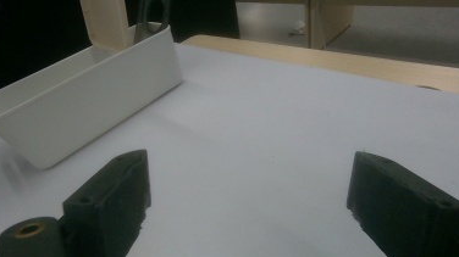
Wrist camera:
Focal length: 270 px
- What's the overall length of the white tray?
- 25.6 centimeters.
